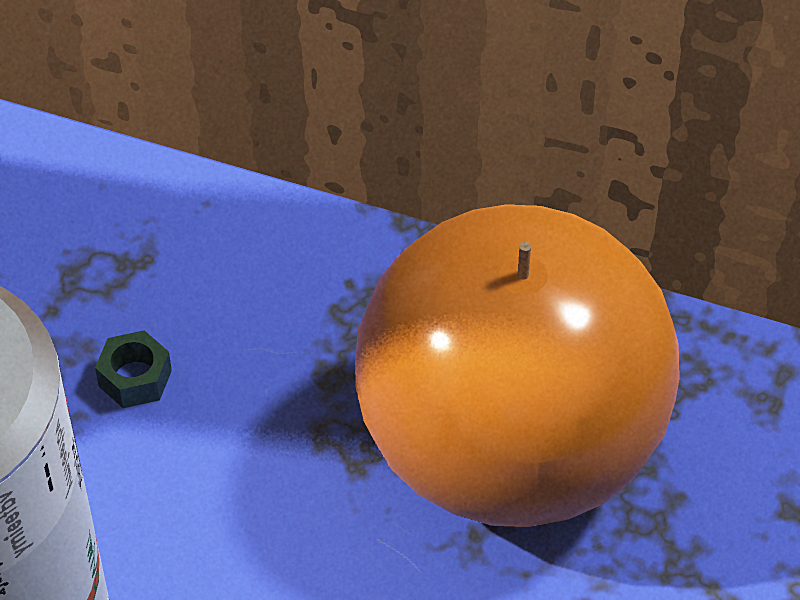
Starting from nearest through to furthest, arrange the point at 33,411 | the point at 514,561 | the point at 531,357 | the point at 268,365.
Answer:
1. the point at 33,411
2. the point at 531,357
3. the point at 514,561
4. the point at 268,365

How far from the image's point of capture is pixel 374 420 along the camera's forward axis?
502 millimetres

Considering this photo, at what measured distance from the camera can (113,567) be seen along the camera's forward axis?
20.57 inches

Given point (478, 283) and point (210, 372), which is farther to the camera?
point (210, 372)

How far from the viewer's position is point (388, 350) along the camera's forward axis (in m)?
0.493

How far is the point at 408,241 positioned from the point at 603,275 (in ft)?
0.326

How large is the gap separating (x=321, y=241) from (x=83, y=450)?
86 millimetres

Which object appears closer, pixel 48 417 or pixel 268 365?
pixel 48 417

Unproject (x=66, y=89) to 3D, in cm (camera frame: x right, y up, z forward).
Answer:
(-17.1, 10.8, 114.0)

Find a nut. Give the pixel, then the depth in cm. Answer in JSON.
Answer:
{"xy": [129, 353], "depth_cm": 55.4}

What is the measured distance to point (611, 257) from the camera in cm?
49.8

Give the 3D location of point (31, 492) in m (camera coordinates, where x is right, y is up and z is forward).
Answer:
(-0.065, -0.034, 0.395)

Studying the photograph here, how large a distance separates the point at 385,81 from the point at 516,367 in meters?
0.580

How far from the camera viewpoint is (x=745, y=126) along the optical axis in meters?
0.983

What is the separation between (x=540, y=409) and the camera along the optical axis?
0.479 metres

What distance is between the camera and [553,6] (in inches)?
38.08

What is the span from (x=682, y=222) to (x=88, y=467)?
0.556 meters

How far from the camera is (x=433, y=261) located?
496 millimetres
